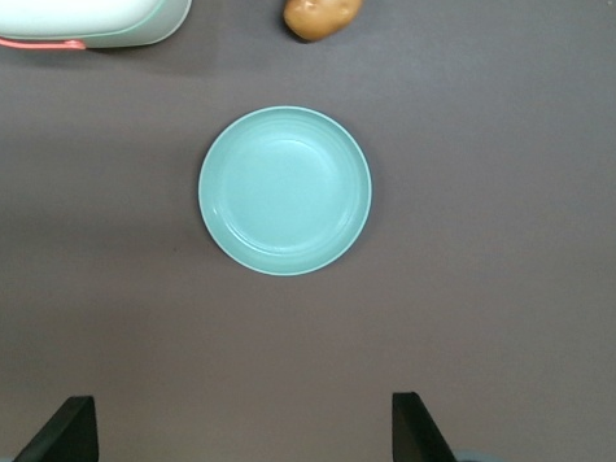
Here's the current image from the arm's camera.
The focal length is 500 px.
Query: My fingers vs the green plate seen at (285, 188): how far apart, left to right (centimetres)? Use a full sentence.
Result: Centering the tool tip on the green plate seen at (285, 188) calls for a sideways translation of 1.3cm to the right.
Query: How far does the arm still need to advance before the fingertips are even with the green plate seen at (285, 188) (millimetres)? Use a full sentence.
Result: In the pointing direction, the distance still to close between the jaws and the green plate seen at (285, 188) is 444mm.
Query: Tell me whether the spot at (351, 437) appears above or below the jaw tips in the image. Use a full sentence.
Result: The spot at (351, 437) appears below the jaw tips in the image.
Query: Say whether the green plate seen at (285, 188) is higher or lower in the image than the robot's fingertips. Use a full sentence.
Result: The green plate seen at (285, 188) is higher in the image.
